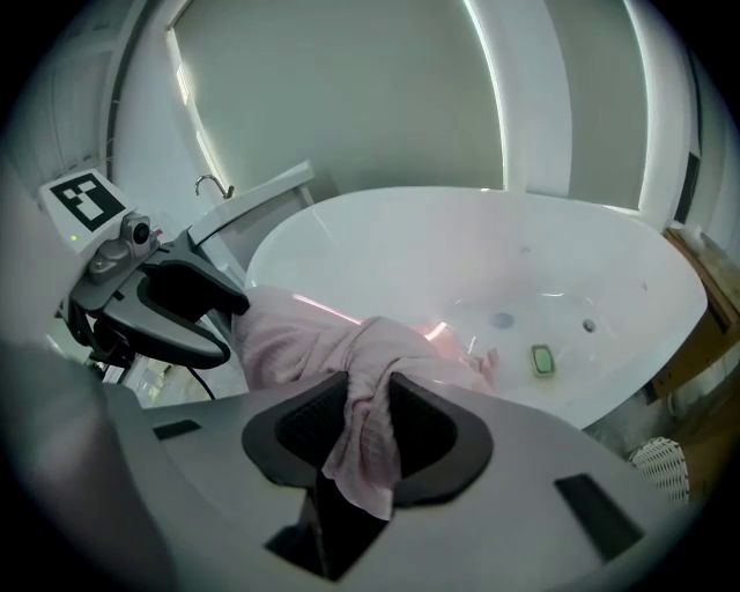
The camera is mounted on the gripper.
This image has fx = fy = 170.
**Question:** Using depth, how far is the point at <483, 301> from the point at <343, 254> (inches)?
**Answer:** 22.6 in

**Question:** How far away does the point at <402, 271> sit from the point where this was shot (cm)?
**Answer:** 61.5 cm

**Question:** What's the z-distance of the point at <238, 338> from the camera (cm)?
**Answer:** 14.5 cm

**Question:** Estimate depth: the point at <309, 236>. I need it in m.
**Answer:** 0.407 m

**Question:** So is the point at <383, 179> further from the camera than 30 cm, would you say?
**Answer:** yep

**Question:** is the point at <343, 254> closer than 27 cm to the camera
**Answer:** nope

